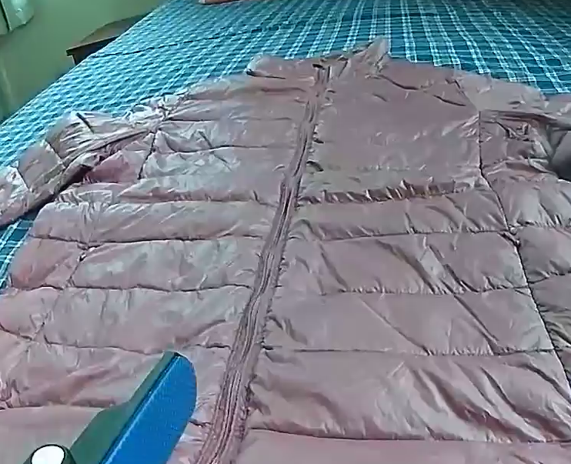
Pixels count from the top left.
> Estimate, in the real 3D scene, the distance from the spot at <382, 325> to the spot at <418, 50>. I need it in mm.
Approx. 551 millimeters
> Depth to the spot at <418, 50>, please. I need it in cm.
Approx. 68.1 centimeters
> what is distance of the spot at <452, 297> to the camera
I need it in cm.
Approx. 28.5 centimeters
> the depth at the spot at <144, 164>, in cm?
Approx. 49.5 centimeters
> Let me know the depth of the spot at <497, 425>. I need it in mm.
Approx. 208 millimeters
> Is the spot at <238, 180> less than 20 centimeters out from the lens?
Nope
